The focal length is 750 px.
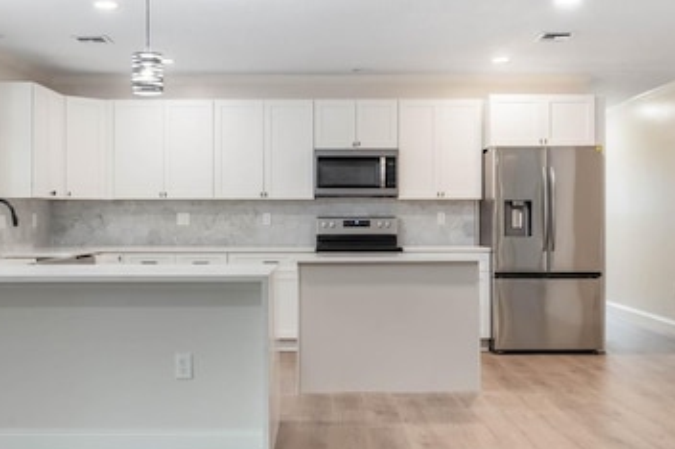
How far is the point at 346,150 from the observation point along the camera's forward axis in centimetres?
661

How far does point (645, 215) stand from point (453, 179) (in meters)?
2.52

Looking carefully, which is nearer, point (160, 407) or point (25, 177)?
point (160, 407)

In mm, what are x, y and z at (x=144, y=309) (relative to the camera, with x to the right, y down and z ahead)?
(-925, 409, 3578)

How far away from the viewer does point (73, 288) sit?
140 inches

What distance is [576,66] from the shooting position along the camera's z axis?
6331 millimetres

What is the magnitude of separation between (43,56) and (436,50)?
3058 mm

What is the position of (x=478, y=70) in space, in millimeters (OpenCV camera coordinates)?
(1205, -1324, 6482)

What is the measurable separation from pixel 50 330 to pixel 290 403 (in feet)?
5.36

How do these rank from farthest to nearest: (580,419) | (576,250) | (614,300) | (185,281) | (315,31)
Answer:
(614,300) > (576,250) > (315,31) > (580,419) > (185,281)

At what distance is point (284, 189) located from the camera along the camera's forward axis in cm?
664

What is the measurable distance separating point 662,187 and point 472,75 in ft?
7.71

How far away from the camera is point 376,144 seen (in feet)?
21.7

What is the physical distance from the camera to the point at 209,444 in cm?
357

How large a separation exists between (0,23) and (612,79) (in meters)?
5.13

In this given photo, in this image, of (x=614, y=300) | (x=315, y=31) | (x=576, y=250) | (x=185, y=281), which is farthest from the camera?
(x=614, y=300)

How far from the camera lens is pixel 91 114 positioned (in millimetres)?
6462

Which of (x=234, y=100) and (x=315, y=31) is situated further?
(x=234, y=100)

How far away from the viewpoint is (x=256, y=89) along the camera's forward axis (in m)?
6.87

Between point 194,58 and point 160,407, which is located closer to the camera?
point 160,407

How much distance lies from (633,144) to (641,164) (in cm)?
29

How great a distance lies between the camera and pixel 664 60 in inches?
240

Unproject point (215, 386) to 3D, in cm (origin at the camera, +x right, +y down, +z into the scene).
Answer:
(-58, 78, 359)
